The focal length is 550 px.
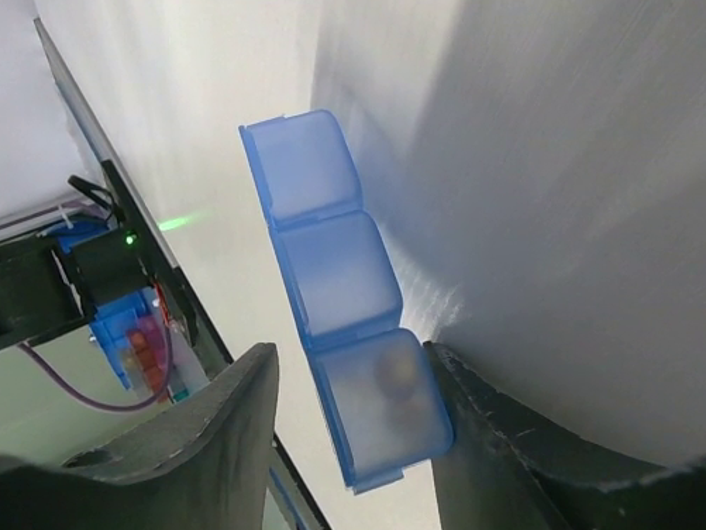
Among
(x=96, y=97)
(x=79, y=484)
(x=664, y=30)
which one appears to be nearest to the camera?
(x=79, y=484)

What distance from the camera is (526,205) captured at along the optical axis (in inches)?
3.89

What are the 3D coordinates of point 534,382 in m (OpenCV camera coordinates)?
(0.039, 0.025, 0.116)

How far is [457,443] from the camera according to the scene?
0.325 feet

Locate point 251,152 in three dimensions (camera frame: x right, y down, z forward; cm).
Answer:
(-2.4, -2.6, 13.1)

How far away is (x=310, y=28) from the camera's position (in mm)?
138

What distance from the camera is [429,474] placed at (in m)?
0.185

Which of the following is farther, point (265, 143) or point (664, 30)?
point (265, 143)

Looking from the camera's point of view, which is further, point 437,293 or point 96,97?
point 96,97

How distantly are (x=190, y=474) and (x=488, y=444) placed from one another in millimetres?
41

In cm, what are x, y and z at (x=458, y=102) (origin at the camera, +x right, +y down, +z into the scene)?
(2.0, -3.0, 10.4)

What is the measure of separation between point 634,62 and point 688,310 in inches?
1.41

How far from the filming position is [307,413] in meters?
0.292

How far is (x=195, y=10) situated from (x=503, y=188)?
5.90 inches

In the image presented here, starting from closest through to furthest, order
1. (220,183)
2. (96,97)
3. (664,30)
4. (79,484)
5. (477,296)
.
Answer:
1. (79,484)
2. (664,30)
3. (477,296)
4. (220,183)
5. (96,97)

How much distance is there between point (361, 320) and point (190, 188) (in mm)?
220

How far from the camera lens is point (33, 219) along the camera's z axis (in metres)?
0.814

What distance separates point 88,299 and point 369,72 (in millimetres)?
447

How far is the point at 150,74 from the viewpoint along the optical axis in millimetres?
288

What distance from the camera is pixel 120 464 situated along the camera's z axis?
2.66 inches

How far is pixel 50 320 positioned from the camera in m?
0.459

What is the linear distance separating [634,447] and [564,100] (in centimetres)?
6.3
